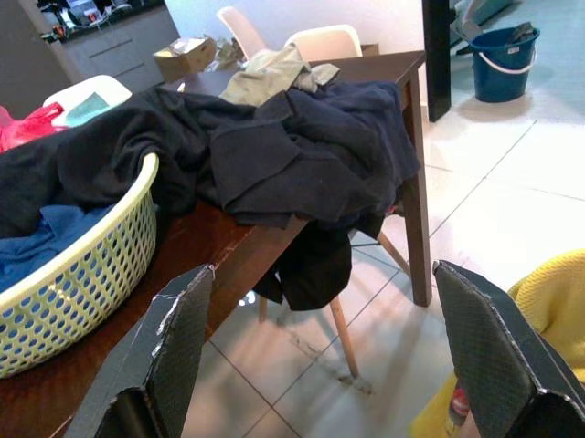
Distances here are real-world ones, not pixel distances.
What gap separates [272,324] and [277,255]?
30.65 inches

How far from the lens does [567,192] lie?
122.6cm

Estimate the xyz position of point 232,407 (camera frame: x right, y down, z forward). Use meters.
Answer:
(-0.167, 0.501, 0.971)

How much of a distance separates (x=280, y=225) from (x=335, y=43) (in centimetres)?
62.7

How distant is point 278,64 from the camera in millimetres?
552

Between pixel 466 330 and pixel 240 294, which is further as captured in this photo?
pixel 240 294

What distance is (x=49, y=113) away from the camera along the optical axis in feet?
1.977

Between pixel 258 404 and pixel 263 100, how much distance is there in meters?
0.790

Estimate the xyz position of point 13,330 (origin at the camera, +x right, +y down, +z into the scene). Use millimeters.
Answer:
(-193, 77, 250)

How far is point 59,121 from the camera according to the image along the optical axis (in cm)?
61.7

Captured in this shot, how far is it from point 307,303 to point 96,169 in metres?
0.510

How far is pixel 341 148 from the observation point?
18.23 inches

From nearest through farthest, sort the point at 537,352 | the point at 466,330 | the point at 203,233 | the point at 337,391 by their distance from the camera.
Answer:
1. the point at 537,352
2. the point at 466,330
3. the point at 203,233
4. the point at 337,391

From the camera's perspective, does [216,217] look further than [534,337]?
Yes

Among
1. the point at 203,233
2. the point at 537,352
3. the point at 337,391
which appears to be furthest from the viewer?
the point at 337,391

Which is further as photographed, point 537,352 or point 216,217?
point 216,217

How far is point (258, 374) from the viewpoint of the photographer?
3.387 ft

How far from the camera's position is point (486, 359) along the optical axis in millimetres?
81

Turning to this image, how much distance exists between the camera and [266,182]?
0.392 meters

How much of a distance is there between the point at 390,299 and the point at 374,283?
0.274ft

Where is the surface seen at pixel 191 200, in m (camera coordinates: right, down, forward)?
(-0.118, -0.021, 0.416)

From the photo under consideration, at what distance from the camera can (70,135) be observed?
399 mm
